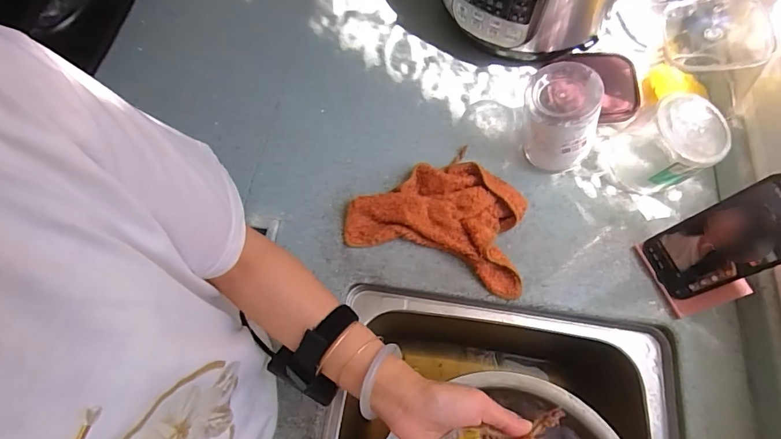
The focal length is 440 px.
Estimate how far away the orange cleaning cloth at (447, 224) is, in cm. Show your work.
Edges: (343, 217), (523, 216)
Actual span ≈ 23.0 cm
Apparent span = √((523 - 343)² + (217 - 216)²) = 180 px
Distance = focal length · actual span / apparent span = 440 · 23.0 / 180 = 56.2 cm
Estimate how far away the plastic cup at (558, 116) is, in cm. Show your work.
Edges: (563, 61), (563, 171)
Actual span ≈ 13.8 cm
Apparent span = 171 - 61 = 110 px
Distance = focal length · actual span / apparent span = 440 · 13.8 / 110 = 55.2 cm
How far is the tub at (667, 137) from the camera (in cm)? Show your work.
Edges: (609, 172), (722, 114)
Actual span ≈ 15.9 cm
Apparent span = √((722 - 609)² + (172 - 114)²) = 127 px
Distance = focal length · actual span / apparent span = 440 · 15.9 / 127 = 55.1 cm
